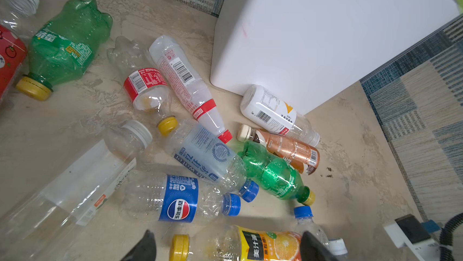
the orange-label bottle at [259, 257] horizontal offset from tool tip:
3.8 cm right
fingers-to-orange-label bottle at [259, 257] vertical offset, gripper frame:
14.5 cm down
